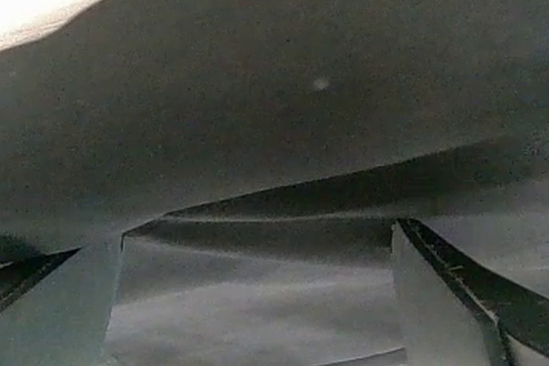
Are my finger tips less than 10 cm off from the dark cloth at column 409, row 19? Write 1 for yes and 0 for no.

1

